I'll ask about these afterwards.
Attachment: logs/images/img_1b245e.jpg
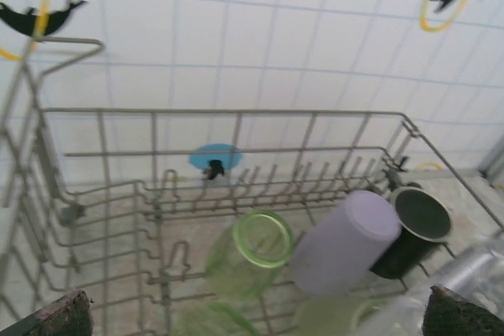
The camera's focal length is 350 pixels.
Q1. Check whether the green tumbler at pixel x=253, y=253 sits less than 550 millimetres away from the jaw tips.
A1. Yes

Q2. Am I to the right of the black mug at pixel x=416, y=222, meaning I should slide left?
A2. No

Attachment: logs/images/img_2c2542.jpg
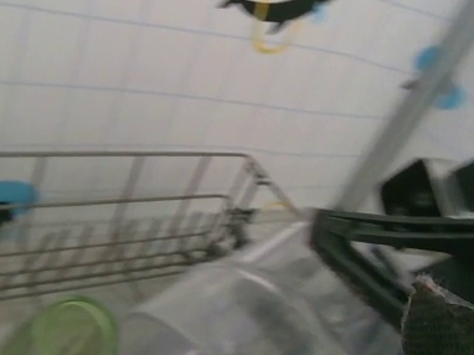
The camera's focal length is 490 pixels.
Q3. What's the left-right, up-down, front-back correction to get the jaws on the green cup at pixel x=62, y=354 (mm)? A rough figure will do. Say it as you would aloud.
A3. Left seventy-six millimetres / down two hundred nineteen millimetres / forward one hundred sixty-eight millimetres

